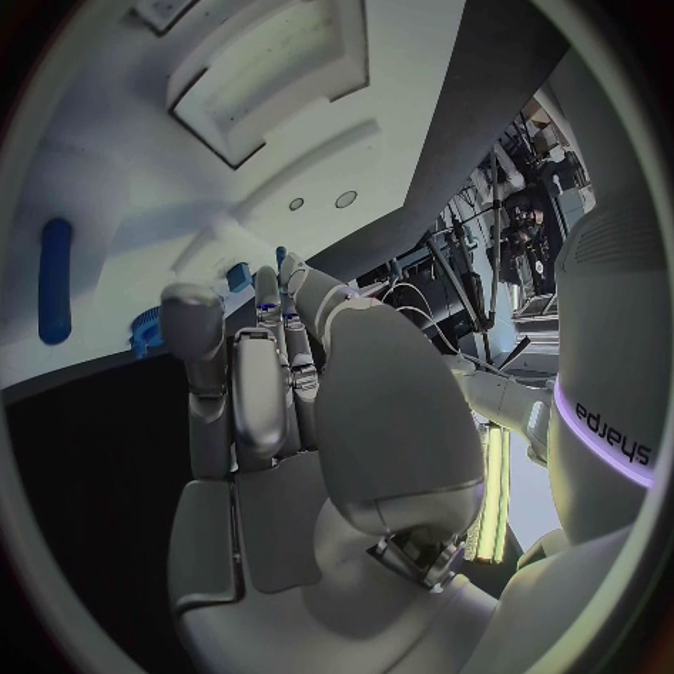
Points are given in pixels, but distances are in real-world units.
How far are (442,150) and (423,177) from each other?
46mm

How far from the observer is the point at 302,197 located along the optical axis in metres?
0.13

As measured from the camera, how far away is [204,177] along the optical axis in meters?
0.07

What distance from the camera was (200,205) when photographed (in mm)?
89

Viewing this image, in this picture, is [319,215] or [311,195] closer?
[311,195]

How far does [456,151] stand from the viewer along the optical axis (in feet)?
0.51

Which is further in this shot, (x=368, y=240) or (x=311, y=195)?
(x=368, y=240)

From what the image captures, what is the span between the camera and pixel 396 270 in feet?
4.09

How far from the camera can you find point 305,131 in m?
0.08

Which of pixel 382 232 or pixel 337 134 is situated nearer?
pixel 337 134

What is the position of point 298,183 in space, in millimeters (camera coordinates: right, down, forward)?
(-26, -85, 115)

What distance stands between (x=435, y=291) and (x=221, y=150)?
1567mm

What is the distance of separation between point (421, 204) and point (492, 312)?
1.787 ft

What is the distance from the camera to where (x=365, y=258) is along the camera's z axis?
0.46 meters

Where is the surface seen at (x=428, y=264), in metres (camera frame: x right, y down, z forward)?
(0.713, -0.454, 1.367)

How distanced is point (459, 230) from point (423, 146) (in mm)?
604

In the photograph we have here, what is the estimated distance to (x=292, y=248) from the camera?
0.21 metres

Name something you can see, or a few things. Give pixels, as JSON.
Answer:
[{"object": "blue gear", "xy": [147, 328]}, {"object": "blue peg", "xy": [54, 280]}]
